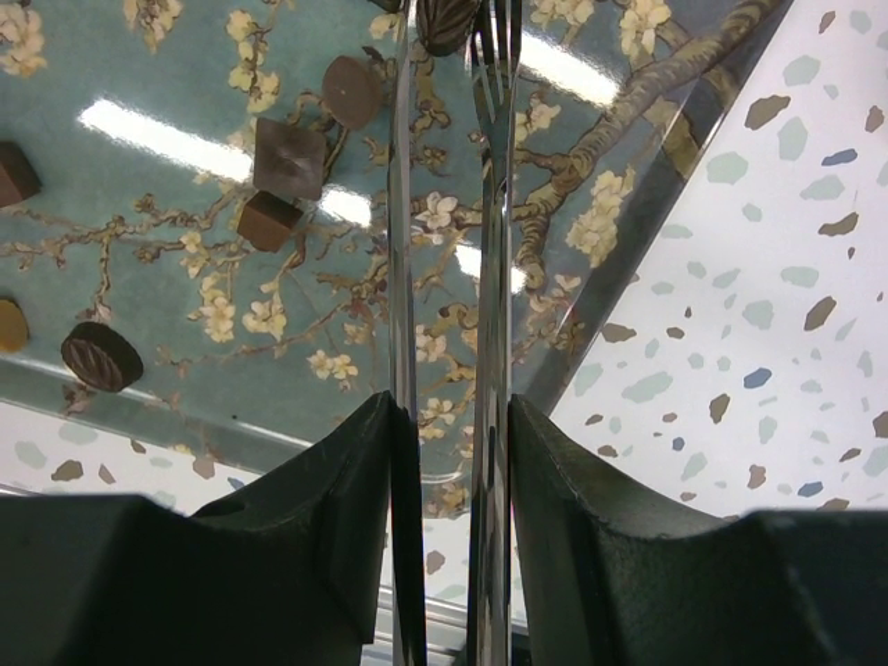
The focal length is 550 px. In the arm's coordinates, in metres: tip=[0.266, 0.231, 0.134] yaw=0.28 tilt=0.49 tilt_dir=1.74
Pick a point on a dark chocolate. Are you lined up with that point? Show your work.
Dark chocolate: pixel (97, 353)
Going straight down, the gripper lands at: (436, 285)
Gap right in the image ~ -0.157 m
Gap up in the image ~ -0.027 m
Image right, in the arm's axes = (cos(yaw), sin(yaw)) = (cos(0.28), sin(0.28)) = (0.961, 0.276)
Image up, in the arm's axes = (-sin(yaw), cos(yaw)) = (-0.276, 0.961)
Move = gap right * image right + gap up * image up = -0.157 * (0.961, 0.276) + (-0.027) * (-0.276, 0.961) = (-0.143, -0.069) m
New position = tip + move = (0.266, 0.231) + (-0.143, -0.069) = (0.123, 0.162) m
Distance to move = sqrt((-0.143)**2 + (-0.069)**2) = 0.159 m
Lined up (within 0.02 m)? 0.159 >= 0.02, so no
